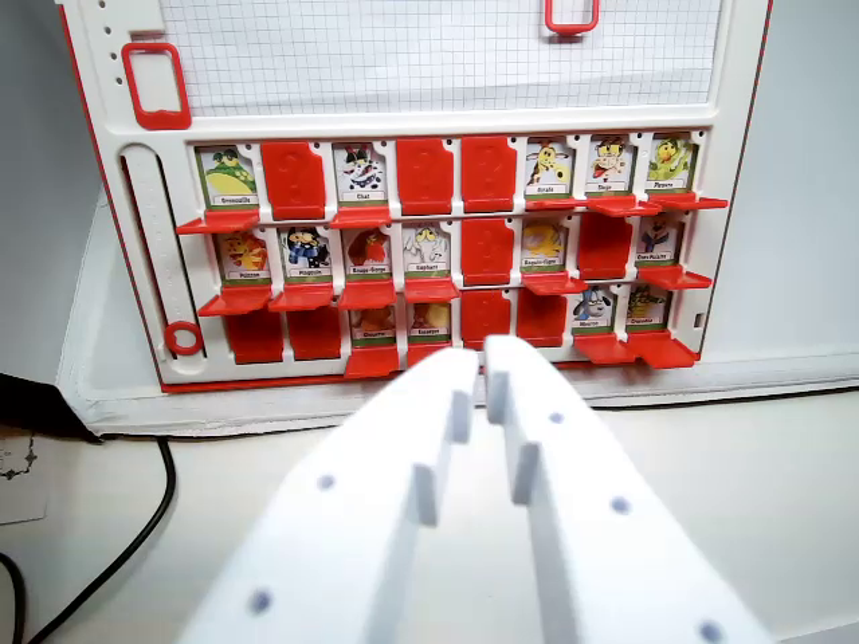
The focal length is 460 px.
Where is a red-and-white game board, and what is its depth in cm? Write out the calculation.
Pixel: (443, 201)
Opposite edges: (110, 195), (728, 195)
Span in the image = 728 - 110 = 618 px
True span ≈ 31.2 cm
Depth = focal length × true span / span in the image = 460 × 31.2 / 618 = 23.2 cm
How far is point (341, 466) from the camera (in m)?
0.07
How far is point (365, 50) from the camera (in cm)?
21.0
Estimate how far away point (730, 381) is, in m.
0.29
